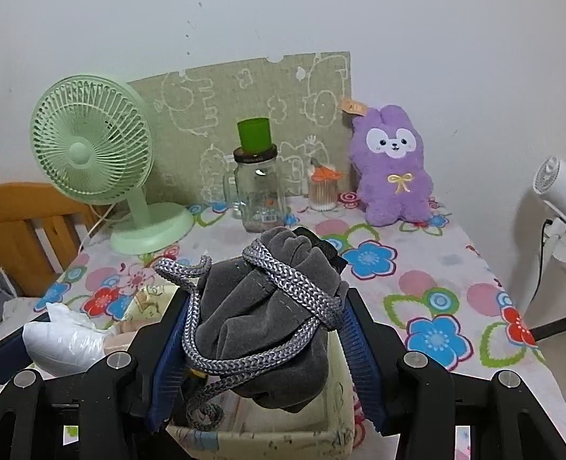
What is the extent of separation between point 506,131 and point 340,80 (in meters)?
0.404

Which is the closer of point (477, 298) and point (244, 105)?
point (477, 298)

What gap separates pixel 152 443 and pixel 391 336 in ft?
0.244

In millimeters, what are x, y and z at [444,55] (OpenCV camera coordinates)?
(322, -336, 528)

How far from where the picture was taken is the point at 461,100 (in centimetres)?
57.2

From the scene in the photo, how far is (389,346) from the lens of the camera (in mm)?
84

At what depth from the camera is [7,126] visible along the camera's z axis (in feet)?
1.942

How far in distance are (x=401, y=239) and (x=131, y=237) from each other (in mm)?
468

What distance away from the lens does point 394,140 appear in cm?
53.5

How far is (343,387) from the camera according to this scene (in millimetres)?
198

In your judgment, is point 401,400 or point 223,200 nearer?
point 401,400

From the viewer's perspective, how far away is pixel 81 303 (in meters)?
0.437

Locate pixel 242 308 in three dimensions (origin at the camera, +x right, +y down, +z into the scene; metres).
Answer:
(-0.012, 0.024, 0.099)

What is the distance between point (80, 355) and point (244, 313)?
83 mm

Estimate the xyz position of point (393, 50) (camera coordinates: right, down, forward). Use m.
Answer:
(0.214, -0.334, 0.533)

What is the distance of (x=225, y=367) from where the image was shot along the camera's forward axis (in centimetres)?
8.5

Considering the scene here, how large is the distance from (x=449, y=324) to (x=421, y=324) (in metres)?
0.035

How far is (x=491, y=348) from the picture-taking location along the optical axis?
300 millimetres

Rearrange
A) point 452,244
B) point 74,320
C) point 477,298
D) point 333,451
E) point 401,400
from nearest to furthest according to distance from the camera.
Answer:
1. point 401,400
2. point 74,320
3. point 333,451
4. point 477,298
5. point 452,244

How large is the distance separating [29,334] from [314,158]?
590 mm

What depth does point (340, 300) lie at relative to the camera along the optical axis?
0.102 meters

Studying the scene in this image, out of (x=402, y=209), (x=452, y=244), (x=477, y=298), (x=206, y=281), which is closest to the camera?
(x=206, y=281)

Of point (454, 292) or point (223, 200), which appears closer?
point (454, 292)
